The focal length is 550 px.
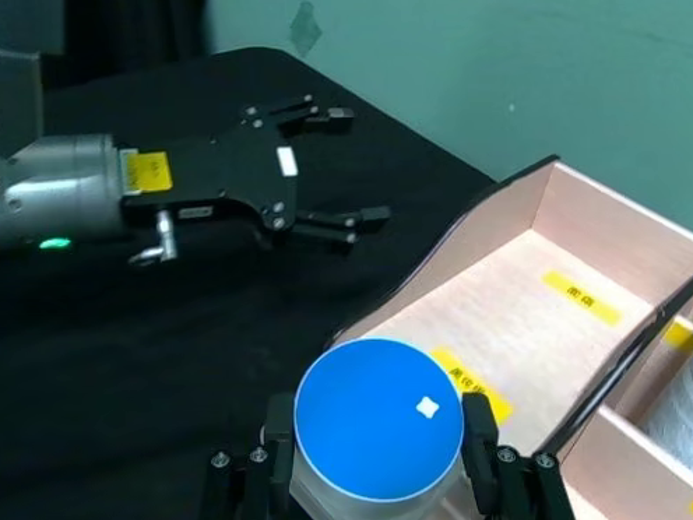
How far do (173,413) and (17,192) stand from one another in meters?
0.163

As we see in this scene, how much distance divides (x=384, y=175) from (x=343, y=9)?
0.241 metres

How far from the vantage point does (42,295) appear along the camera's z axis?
412 mm

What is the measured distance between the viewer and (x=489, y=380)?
0.923 ft

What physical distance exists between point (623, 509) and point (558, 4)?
38.4 cm

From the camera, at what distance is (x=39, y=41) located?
0.198 metres

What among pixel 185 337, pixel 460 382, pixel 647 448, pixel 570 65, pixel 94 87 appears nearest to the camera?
pixel 647 448

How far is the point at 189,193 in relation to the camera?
29.6 cm

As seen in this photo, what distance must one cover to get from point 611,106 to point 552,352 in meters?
0.258

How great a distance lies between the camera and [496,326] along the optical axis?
1.014 ft

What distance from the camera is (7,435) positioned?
0.332 meters

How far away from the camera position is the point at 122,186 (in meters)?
0.285

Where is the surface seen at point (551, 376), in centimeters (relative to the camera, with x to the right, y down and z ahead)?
(10.6, 6.0, 28.5)

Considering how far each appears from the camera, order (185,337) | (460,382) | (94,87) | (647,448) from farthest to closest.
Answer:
(94,87) → (185,337) → (460,382) → (647,448)

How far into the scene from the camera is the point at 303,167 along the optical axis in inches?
22.27

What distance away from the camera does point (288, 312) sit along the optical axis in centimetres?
41.6

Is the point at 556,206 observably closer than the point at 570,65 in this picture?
Yes

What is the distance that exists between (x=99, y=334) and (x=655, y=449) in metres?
0.344

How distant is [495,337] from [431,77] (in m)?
0.376

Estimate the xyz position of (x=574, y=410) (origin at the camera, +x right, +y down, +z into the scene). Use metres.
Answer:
(0.103, 0.068, 0.248)

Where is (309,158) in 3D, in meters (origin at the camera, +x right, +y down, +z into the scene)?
(-0.039, -0.107, 0.578)

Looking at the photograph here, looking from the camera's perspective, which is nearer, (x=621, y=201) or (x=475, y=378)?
(x=475, y=378)

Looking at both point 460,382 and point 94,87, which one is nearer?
point 460,382
